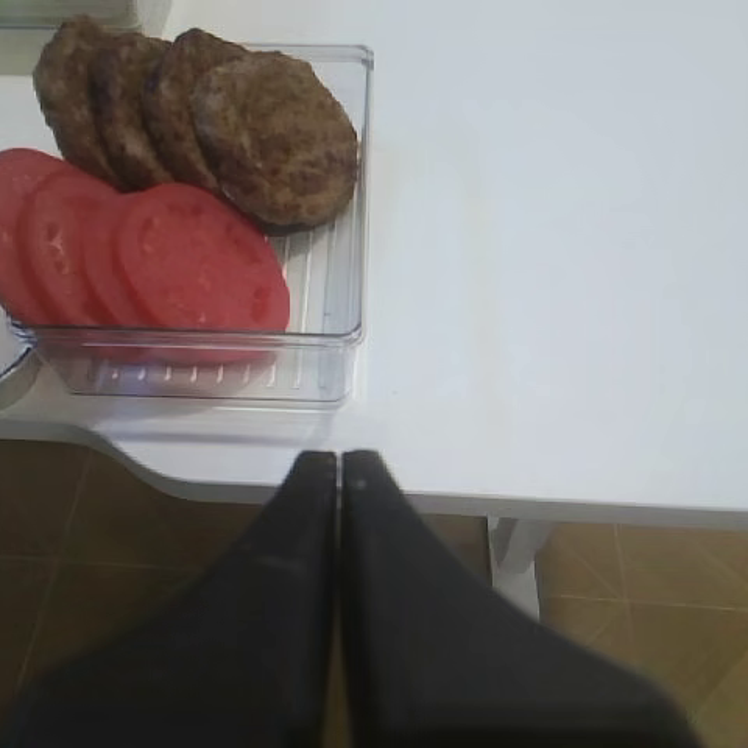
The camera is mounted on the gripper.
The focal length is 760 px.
Question: Relative to my fingertips, how far to the side is the thin red tomato slice at 10,178? Answer in centimeters.
Answer: Left by 13 cm

Question: Point the gripper at the thin red tomato slice at 10,178: going by the camera picture, up or down?
Answer: Up

Question: remaining fingertip advance to the thin red tomato slice at 10,178? Answer in centimeters.
Answer: Around 19 cm

